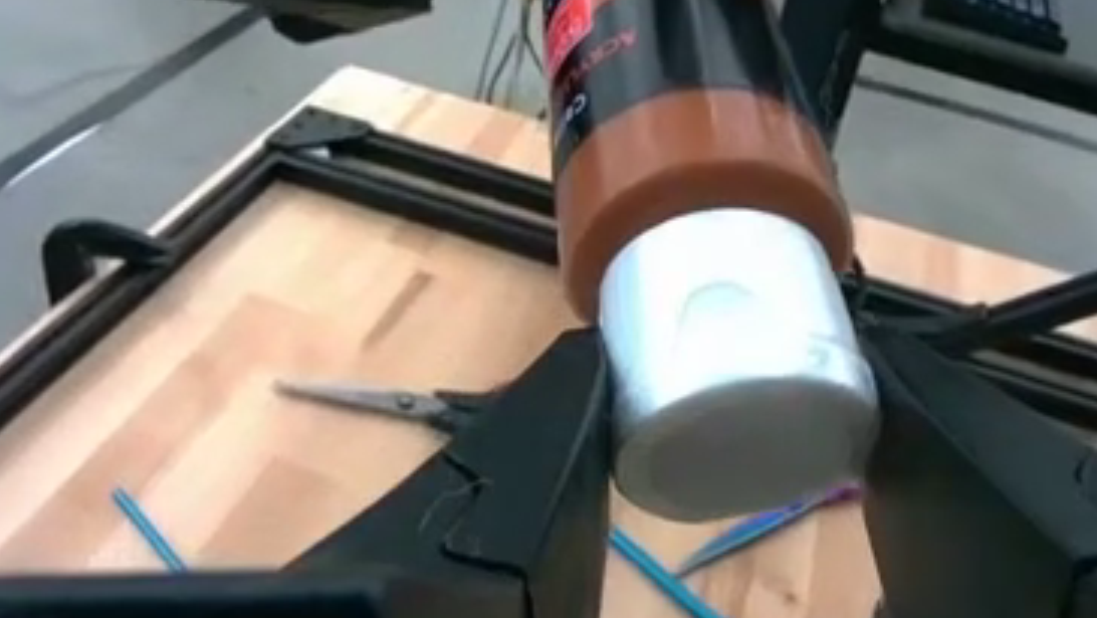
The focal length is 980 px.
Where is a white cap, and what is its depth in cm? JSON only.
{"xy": [742, 381], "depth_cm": 9.0}
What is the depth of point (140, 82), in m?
2.35
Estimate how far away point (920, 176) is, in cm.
253.7
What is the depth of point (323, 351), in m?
0.62
